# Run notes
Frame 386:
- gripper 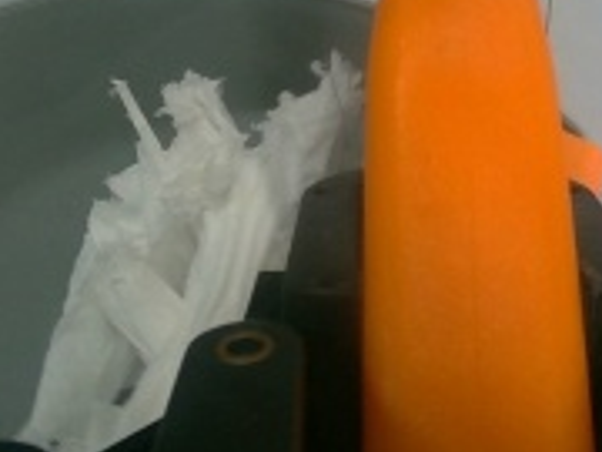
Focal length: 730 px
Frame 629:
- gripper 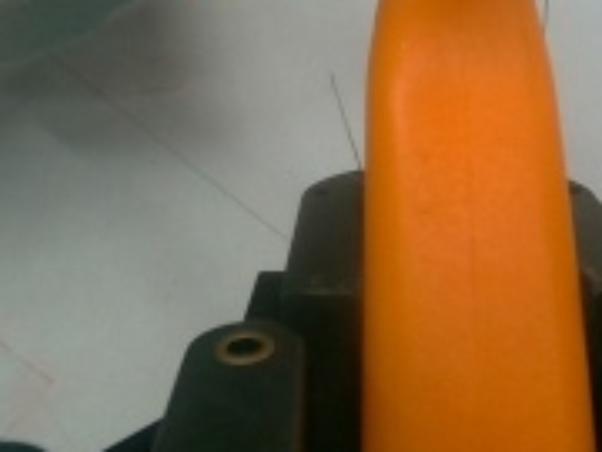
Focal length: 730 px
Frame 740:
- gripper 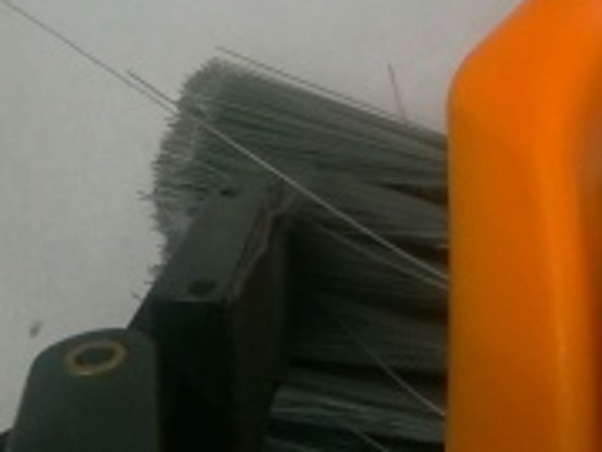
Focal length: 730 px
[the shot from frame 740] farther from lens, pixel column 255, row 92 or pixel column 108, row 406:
pixel column 255, row 92
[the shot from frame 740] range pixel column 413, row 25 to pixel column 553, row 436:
9 cm
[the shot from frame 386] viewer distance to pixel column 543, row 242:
7 cm
